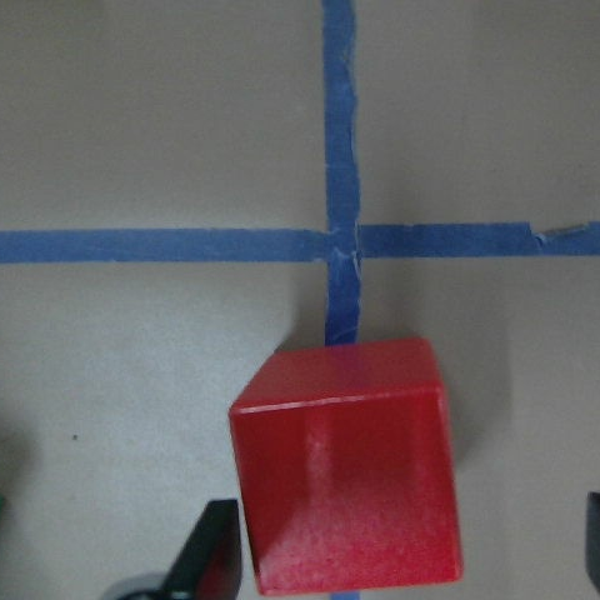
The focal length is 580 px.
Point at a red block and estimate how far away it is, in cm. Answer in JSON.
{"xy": [340, 428], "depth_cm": 12.9}
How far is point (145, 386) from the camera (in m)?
0.18
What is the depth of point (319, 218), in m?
0.17
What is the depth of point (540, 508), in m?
0.18
